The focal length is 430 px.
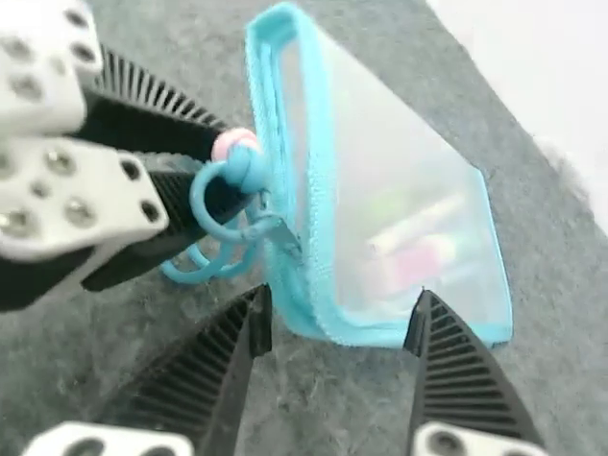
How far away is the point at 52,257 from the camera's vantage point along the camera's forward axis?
0.300 feet

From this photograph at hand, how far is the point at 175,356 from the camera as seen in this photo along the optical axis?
0.097 meters

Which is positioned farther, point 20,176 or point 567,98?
point 567,98

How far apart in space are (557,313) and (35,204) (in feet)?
1.095

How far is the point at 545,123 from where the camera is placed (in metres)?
0.462

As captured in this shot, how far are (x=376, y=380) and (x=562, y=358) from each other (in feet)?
0.483

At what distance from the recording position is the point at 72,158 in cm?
9.9

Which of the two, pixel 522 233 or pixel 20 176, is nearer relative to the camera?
pixel 20 176

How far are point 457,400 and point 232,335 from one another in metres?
0.055

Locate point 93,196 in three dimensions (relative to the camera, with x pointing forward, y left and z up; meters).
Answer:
(0.099, 0.048, 0.007)

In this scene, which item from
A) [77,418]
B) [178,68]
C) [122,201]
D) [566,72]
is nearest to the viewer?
[122,201]

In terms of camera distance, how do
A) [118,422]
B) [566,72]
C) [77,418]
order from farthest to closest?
[566,72] → [77,418] → [118,422]

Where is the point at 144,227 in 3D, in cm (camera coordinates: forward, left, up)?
(10.7, 3.9, 0.0)

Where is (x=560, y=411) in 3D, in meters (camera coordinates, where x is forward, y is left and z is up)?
(0.269, -0.161, -0.115)

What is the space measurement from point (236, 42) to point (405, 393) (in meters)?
0.257

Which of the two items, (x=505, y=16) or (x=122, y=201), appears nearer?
(x=122, y=201)

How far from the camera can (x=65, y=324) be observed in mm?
190

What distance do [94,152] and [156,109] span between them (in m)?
0.043

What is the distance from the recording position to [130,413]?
80 mm

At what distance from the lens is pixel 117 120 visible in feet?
0.446

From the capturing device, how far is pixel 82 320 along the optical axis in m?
0.193

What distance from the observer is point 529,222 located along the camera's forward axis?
0.364 m

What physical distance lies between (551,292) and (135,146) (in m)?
0.309
